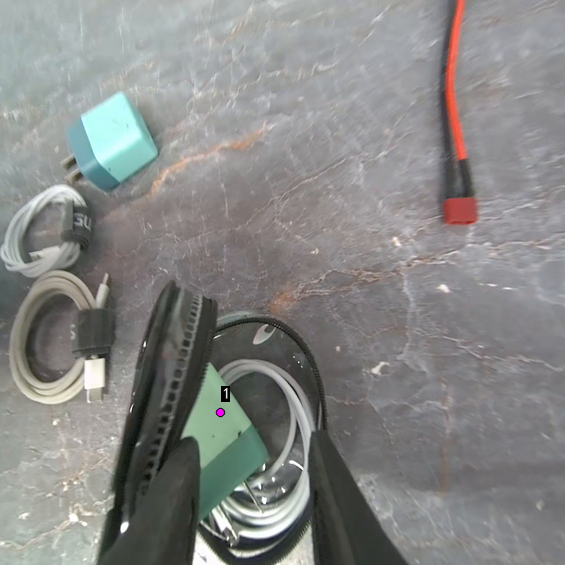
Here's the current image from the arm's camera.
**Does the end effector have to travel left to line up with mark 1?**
yes

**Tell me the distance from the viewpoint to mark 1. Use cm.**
approx. 13.5 centimeters

